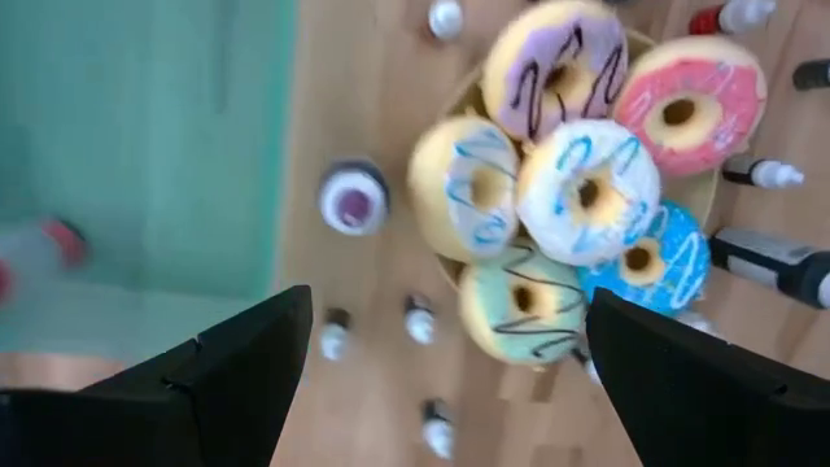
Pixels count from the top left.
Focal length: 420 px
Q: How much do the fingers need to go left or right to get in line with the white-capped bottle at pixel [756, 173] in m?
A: 0.215 m to the right
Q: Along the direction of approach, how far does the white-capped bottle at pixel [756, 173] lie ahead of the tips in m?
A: 0.180 m
